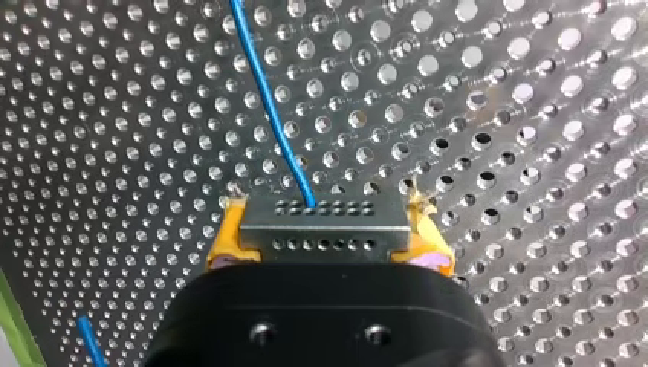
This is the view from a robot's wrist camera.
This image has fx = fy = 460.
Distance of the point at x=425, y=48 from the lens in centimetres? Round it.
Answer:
Approximately 22 centimeters
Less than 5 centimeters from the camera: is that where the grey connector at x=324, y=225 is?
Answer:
No
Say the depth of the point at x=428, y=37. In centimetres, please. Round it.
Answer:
Approximately 22 centimeters
